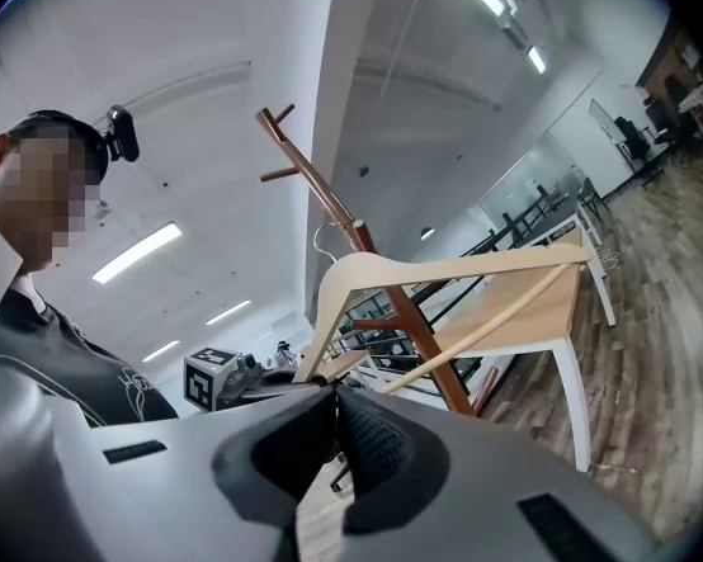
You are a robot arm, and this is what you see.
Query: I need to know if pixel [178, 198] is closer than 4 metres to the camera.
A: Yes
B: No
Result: A: Yes
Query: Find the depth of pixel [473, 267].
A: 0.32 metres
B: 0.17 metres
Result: B: 0.17 metres
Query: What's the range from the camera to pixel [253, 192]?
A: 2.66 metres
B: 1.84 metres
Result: A: 2.66 metres
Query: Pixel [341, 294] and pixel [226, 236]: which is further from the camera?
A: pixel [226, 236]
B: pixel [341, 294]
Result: A: pixel [226, 236]
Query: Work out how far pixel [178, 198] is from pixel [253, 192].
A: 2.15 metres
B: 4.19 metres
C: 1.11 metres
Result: C: 1.11 metres
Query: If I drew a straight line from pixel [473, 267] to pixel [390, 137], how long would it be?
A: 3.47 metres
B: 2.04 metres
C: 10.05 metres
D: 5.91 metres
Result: A: 3.47 metres
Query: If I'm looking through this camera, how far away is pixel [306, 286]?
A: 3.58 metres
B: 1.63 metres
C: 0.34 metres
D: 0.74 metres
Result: A: 3.58 metres
